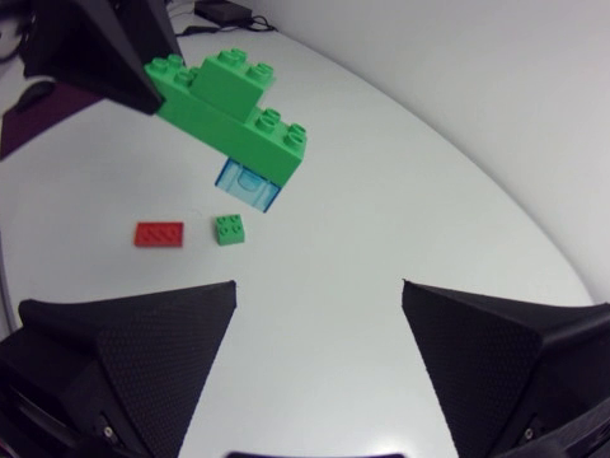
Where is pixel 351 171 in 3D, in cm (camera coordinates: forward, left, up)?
(46.8, -7.6, 9.5)

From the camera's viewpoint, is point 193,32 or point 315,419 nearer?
point 315,419

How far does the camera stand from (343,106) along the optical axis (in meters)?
0.581

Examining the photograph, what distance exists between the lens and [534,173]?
1.589ft

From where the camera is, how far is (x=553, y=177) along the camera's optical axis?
1.475 ft

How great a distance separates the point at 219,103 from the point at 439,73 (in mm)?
614

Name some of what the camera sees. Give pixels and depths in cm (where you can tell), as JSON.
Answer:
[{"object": "clear blue brick", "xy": [248, 185]}, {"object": "shorter green brick", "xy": [235, 74], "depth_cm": 10.8}, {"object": "long green brick", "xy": [226, 117], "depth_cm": 12.0}]

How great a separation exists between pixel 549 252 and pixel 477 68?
44.1 cm

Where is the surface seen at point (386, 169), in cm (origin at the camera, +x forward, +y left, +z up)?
(48.9, -14.4, 10.4)

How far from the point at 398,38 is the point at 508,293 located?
1.967 ft

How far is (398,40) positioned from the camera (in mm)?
555

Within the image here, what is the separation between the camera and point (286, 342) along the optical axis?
29.9 cm

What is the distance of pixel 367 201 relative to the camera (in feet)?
1.436

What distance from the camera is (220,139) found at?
0.127 metres

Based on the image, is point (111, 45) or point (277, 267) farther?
point (277, 267)

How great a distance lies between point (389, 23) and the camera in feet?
1.778

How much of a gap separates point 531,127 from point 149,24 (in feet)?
2.149

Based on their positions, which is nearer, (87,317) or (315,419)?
(87,317)
